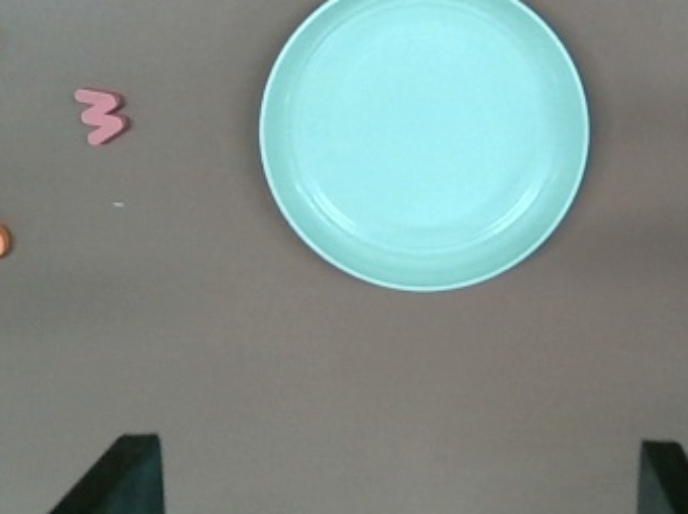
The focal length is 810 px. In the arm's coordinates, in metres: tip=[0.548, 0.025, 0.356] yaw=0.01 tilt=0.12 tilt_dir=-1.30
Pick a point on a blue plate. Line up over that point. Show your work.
Blue plate: at (425, 128)
Where the gripper would land: (419, 128)
Gap right in the image ≈ 0.004 m
Gap up in the image ≈ 0.000 m
Image right, in the arm's axes = (cos(yaw), sin(yaw)) = (cos(0.01), sin(0.01)) = (1.000, 0.010)
Image up, in the arm's axes = (-sin(yaw), cos(yaw)) = (-0.010, 1.000)
Move = gap right * image right + gap up * image up = 0.004 * (1.000, 0.010) + 0.000 * (-0.010, 1.000) = (0.004, 0.000) m
Goal = tip + move = (0.548, 0.025) + (0.004, 0.000) = (0.552, 0.025) m
Distance to move = sqrt(0.004^2 + 0.000^2) = 0.004 m
Lined up to begin with (within 0.02 m)? 0.004 < 0.02, so yes
